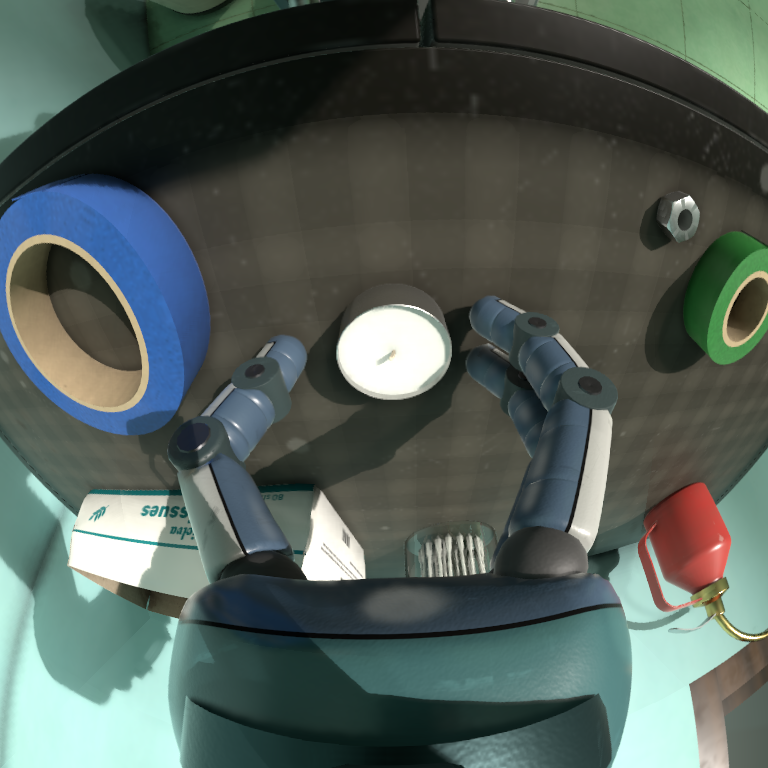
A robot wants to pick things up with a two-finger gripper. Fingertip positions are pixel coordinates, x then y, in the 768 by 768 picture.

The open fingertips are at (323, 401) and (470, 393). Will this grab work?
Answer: No

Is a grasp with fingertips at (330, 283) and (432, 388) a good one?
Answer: Yes

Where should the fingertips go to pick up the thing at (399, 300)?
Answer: [[309, 342], [477, 332]]

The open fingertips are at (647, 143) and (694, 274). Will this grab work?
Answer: No

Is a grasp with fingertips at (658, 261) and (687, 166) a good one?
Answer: Yes

